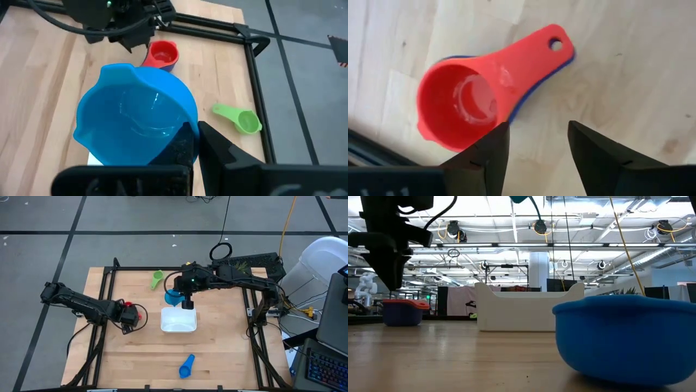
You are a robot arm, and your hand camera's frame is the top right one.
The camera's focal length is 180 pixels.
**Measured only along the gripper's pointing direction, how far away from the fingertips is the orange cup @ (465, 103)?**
Estimated 65 mm.

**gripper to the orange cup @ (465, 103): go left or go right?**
The answer is left.

